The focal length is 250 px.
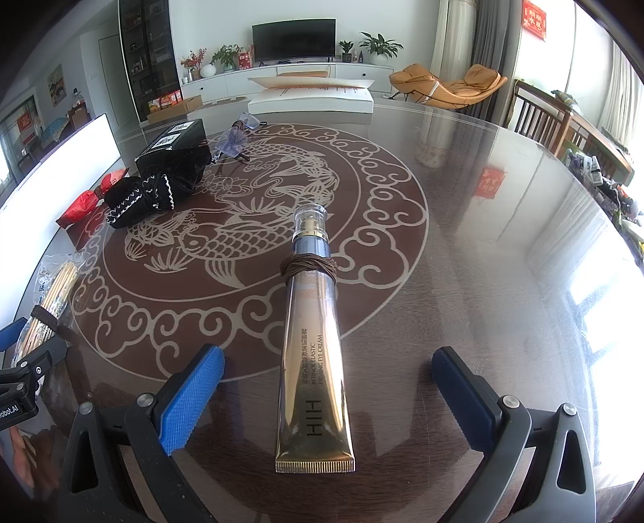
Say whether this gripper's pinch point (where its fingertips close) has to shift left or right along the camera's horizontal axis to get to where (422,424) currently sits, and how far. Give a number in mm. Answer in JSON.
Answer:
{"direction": "right", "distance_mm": 44}

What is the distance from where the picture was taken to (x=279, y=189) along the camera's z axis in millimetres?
196

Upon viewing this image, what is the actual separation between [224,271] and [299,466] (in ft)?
0.384

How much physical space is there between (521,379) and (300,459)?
126 mm

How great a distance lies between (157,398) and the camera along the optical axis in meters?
0.063

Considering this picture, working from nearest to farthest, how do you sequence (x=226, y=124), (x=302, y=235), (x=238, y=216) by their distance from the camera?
(x=302, y=235), (x=238, y=216), (x=226, y=124)

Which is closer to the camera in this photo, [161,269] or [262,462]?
[262,462]

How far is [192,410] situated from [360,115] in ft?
1.321

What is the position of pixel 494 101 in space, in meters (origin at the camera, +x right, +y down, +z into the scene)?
(1.574, -1.631, 1.475)

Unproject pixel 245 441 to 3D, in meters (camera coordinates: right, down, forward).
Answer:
(-0.036, 0.075, 0.090)

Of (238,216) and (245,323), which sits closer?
(245,323)

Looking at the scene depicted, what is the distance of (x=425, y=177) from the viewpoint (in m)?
0.214

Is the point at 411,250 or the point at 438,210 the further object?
the point at 438,210

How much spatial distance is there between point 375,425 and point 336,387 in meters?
0.029

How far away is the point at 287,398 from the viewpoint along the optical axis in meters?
0.093

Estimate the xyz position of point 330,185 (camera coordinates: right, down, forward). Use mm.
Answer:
(4, -76, 199)

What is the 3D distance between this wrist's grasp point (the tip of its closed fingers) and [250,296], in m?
0.050

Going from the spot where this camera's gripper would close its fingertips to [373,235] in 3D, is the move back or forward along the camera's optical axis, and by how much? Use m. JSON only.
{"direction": "forward", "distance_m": 0.035}

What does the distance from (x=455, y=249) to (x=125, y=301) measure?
23.6 cm

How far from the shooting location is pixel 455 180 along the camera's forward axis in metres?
0.216

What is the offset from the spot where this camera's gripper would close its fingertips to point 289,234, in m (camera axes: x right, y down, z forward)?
(-0.025, -0.064, 0.035)

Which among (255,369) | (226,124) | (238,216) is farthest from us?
(226,124)

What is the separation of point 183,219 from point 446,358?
0.207 m

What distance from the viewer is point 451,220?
0.579ft

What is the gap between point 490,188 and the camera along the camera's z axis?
8.37 inches

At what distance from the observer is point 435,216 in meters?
0.179

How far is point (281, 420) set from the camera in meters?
0.092
